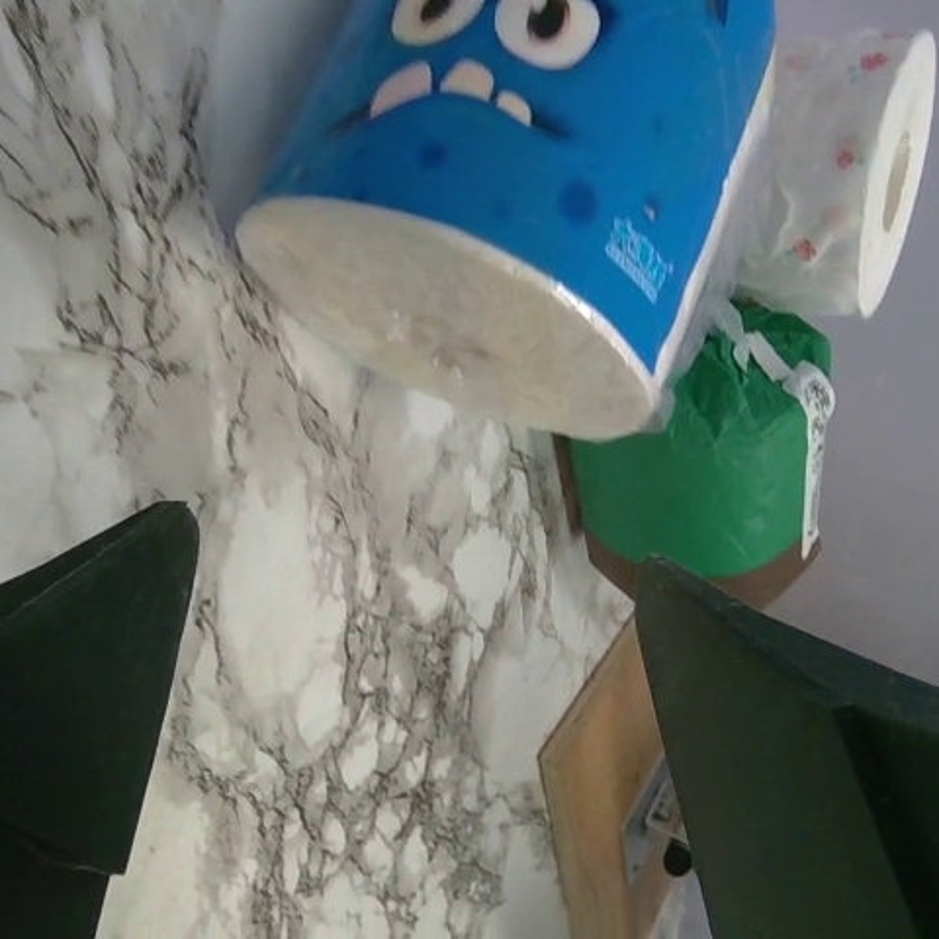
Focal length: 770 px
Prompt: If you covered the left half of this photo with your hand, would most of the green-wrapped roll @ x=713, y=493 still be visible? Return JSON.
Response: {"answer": "yes"}

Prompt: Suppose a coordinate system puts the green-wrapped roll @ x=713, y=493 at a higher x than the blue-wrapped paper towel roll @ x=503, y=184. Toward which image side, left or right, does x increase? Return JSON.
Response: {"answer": "right"}

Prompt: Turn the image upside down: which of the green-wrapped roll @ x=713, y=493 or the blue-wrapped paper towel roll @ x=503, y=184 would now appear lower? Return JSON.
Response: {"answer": "the blue-wrapped paper towel roll"}

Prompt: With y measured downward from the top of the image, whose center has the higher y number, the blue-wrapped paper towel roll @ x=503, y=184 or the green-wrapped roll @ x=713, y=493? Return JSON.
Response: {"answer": "the green-wrapped roll"}

